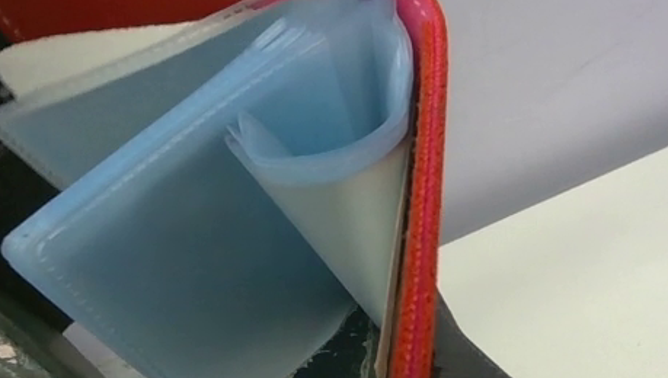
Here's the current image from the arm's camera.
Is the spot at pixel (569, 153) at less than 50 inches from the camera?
yes

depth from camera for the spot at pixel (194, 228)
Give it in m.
0.100 metres

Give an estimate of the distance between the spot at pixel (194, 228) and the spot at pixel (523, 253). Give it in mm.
668 millimetres

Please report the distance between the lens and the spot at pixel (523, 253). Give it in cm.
71.8 centimetres

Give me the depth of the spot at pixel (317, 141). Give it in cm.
9.9 centimetres

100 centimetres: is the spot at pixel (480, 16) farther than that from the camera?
no

